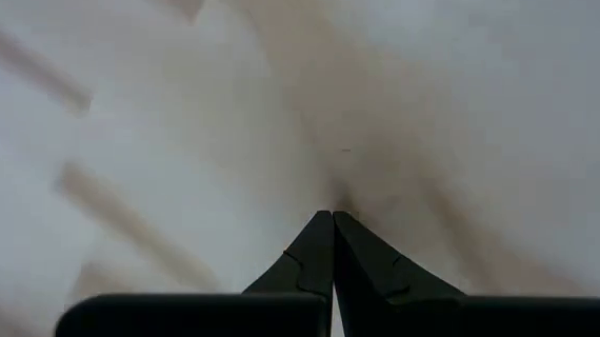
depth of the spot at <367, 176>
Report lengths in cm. about 11.0 cm
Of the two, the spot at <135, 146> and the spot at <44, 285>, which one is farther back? the spot at <44, 285>
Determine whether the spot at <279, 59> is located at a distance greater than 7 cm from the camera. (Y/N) Y
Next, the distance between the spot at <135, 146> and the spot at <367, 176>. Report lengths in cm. about 8.8 cm
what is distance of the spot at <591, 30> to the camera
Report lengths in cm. about 8.9 cm
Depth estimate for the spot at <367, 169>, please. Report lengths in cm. about 11.0 cm
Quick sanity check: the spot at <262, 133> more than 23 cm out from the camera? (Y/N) N
